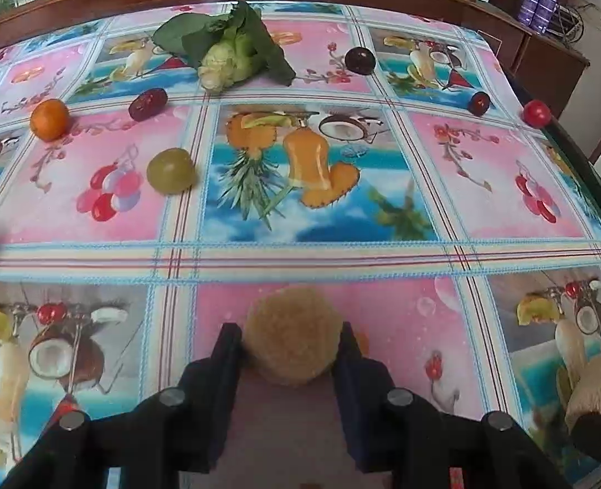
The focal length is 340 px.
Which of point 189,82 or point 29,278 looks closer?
point 29,278

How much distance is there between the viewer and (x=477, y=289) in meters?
0.157

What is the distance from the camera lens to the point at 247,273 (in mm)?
150

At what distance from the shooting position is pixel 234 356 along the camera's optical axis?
0.322 feet

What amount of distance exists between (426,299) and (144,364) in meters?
0.128

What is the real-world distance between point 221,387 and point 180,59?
0.982ft

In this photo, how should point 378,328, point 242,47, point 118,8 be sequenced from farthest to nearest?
point 118,8, point 242,47, point 378,328

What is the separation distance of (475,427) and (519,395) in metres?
0.087

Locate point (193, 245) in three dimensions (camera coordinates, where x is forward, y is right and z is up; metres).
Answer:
(0.155, -0.051, -0.001)

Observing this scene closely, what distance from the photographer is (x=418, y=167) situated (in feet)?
0.684

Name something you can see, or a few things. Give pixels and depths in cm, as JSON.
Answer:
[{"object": "table", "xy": [400, 251], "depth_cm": 16.7}, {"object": "round chunk", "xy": [292, 334], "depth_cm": 9.7}]

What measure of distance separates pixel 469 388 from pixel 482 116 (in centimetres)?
24.9

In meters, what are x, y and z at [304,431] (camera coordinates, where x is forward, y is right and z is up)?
(0.113, 0.002, -0.069)

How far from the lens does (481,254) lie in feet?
0.562

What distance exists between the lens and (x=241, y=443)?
10.8 cm

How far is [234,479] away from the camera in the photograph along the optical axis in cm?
9.9

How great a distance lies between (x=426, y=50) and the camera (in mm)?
310

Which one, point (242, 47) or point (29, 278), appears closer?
point (29, 278)
